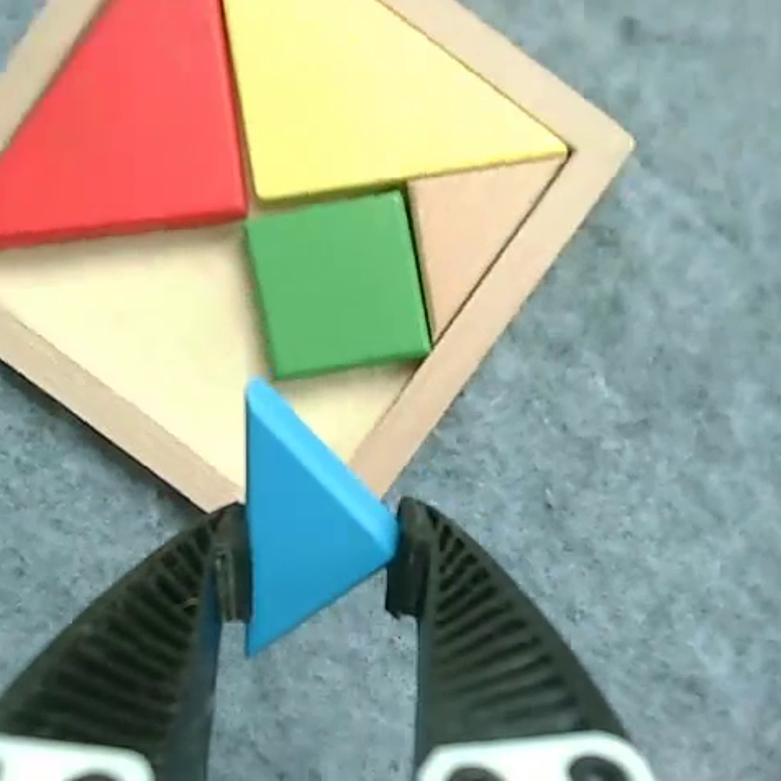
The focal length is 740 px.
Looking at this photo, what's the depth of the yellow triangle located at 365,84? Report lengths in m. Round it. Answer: Looks like 0.16 m.
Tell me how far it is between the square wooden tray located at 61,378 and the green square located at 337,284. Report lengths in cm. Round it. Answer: About 6 cm.
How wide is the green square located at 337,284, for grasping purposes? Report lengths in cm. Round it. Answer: The green square located at 337,284: about 4 cm.
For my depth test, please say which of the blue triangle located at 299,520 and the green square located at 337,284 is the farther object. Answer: The green square is the more distant one.
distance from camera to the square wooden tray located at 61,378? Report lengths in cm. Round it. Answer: That's 16 cm.
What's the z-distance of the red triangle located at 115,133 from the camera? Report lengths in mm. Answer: Maybe 160 mm.
